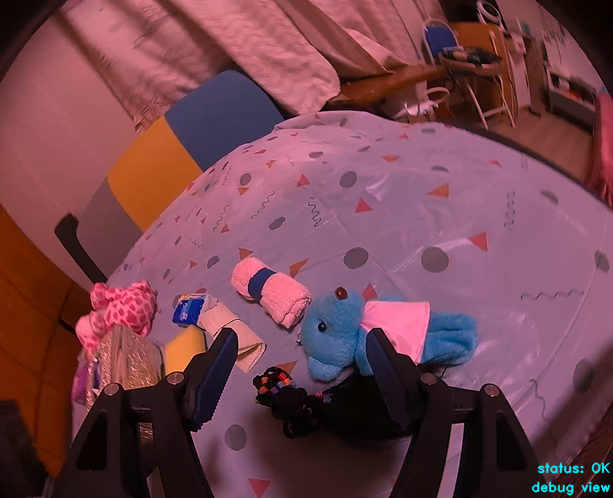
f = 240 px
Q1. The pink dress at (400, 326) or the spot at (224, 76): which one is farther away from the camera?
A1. The spot at (224, 76)

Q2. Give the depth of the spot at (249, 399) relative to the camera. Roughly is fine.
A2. 223 mm

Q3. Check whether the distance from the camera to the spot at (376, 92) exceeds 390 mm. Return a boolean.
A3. True

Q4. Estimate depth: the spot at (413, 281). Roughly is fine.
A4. 218 mm

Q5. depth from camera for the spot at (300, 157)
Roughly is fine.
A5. 427 mm

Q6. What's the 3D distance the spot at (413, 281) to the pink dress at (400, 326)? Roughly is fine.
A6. 75 mm

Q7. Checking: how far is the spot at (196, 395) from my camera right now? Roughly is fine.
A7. 67 mm

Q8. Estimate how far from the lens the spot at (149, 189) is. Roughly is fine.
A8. 766 mm

